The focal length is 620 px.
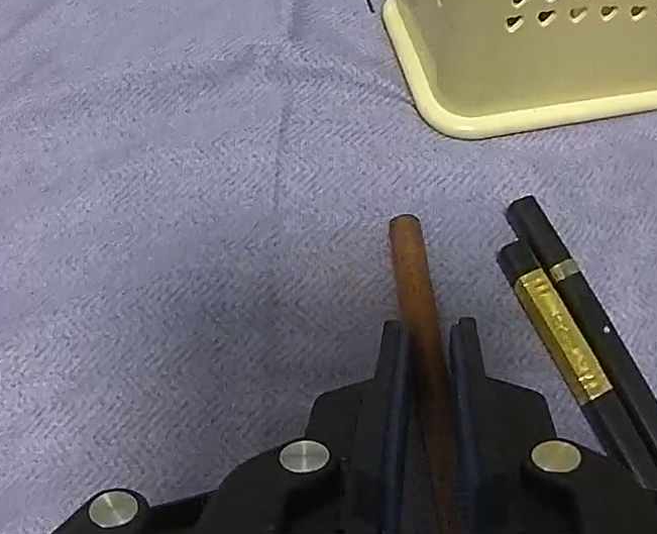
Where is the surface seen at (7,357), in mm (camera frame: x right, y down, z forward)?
(-76, 23, 132)

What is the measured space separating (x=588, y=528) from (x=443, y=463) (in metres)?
0.055

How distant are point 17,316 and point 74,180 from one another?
0.039m

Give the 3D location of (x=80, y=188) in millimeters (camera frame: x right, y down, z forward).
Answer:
(-65, -18, 152)

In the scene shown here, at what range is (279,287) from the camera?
0.139 m

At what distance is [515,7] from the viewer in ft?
0.400

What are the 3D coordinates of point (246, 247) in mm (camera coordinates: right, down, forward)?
(-19, -4, 144)

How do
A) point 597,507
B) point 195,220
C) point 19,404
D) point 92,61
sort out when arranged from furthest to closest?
point 92,61, point 195,220, point 19,404, point 597,507

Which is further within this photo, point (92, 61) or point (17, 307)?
point (92, 61)

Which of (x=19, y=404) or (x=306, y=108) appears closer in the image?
(x=19, y=404)

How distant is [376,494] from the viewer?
0.079 metres

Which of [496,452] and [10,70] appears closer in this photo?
[496,452]

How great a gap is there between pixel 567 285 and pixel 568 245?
0.050ft

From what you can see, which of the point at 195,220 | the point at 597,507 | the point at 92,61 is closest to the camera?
the point at 597,507

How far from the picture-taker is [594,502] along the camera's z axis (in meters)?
0.069

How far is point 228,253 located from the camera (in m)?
0.143

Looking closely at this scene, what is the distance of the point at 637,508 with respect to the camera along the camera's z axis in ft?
0.221

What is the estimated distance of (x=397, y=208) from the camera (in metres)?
0.148

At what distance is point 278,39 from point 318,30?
1.3cm

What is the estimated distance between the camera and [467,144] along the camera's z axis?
156 mm

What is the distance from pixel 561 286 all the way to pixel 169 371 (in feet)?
0.289

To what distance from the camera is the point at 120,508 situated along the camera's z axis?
76 mm

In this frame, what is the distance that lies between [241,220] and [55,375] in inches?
2.28
